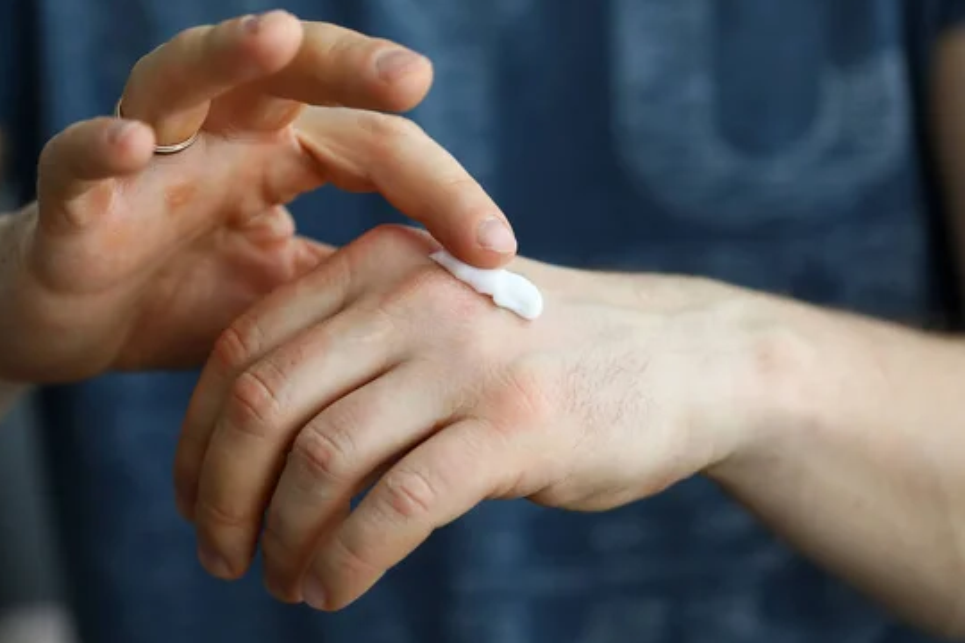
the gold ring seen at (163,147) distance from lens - 416 mm
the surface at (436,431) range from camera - 411 mm
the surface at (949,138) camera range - 540 mm
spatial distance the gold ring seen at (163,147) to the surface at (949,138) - 269 mm
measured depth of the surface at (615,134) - 568 mm
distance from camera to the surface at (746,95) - 563 mm
